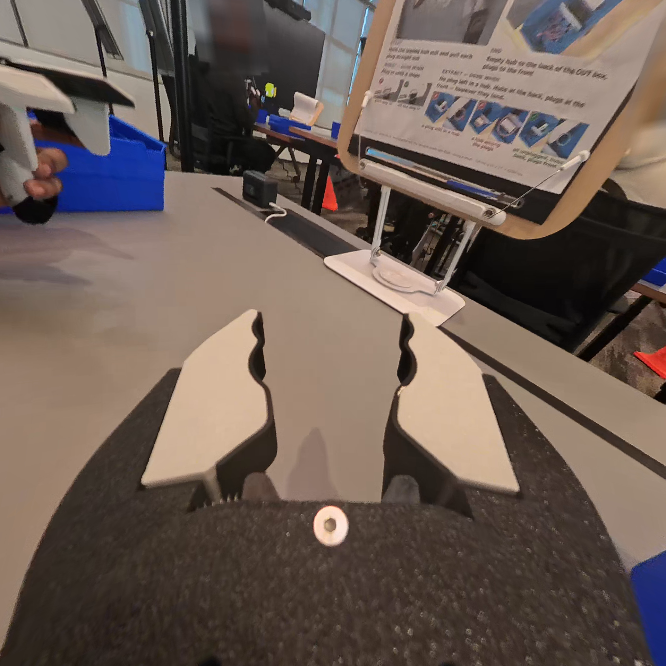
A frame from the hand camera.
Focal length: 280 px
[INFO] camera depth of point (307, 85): 4.071 m
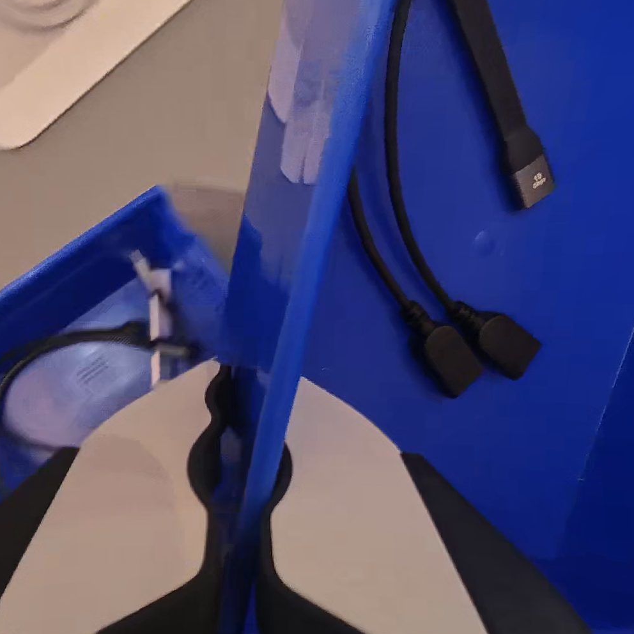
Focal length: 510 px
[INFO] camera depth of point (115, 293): 0.377 m
